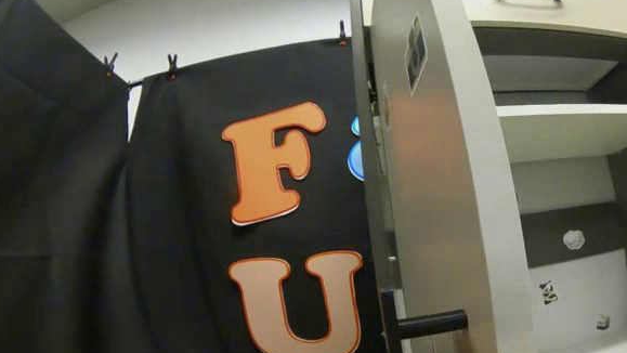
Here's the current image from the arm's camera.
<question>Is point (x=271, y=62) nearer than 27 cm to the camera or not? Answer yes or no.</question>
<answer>no</answer>
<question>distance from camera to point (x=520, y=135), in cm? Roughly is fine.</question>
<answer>The camera is 21 cm from point (x=520, y=135).</answer>
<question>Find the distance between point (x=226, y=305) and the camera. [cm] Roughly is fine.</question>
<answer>It's 41 cm away.</answer>
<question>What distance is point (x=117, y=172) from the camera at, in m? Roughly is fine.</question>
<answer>Roughly 0.41 m from the viewpoint.</answer>
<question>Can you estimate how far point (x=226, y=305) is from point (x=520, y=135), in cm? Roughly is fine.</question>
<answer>Estimated: 40 cm.</answer>
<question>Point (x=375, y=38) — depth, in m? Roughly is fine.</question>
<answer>Roughly 0.21 m.</answer>
